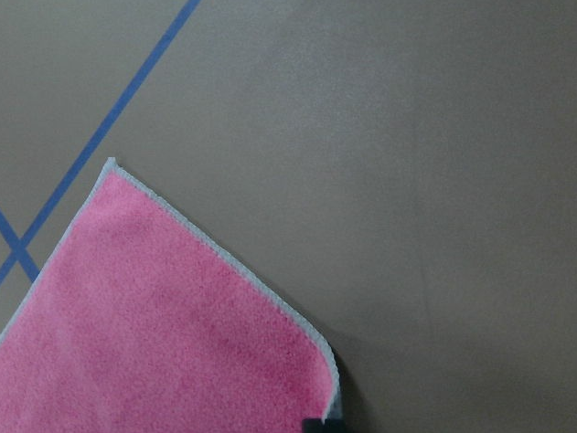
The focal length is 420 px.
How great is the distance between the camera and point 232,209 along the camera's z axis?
0.781ft

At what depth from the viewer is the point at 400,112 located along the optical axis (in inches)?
8.24

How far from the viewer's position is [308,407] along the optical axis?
194 millimetres

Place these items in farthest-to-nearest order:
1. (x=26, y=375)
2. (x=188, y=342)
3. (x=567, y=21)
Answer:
(x=26, y=375) → (x=188, y=342) → (x=567, y=21)

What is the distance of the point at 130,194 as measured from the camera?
27.0 centimetres

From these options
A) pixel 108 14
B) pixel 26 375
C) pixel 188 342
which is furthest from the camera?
pixel 108 14

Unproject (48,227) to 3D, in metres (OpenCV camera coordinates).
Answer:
(-0.170, 0.008, 0.299)

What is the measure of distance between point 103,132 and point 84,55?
0.249 feet

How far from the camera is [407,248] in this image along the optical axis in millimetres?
195

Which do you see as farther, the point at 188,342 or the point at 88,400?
the point at 88,400

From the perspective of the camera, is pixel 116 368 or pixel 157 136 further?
pixel 157 136

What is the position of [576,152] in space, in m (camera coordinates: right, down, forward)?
(0.120, -0.027, 0.175)

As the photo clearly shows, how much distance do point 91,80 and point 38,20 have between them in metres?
0.107

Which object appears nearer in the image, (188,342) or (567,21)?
(567,21)

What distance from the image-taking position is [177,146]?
0.265 m

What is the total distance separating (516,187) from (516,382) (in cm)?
8.0

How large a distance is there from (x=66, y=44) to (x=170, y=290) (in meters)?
0.233

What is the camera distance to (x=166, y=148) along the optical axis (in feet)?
0.879

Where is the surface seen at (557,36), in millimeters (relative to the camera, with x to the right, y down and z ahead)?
(120, -80, 187)

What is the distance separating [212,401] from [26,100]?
11.36 inches

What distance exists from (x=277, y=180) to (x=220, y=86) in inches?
3.03

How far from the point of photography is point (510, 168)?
7.23 inches

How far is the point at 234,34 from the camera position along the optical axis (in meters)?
0.265
